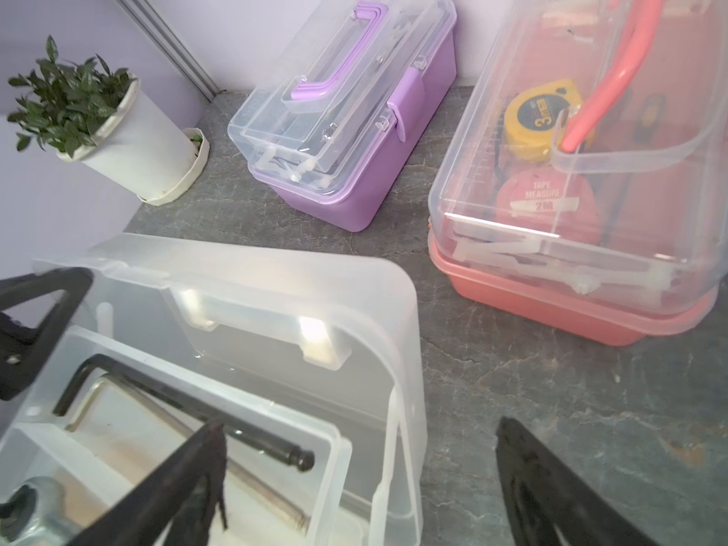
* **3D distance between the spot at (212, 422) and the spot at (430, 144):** 355 mm
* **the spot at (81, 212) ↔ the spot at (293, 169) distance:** 527 mm
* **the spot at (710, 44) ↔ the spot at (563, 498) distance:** 223 mm
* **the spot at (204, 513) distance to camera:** 84 mm
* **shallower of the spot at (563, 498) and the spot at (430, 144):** The spot at (563, 498)
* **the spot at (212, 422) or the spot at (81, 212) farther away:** The spot at (81, 212)
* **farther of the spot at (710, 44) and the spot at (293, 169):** The spot at (293, 169)
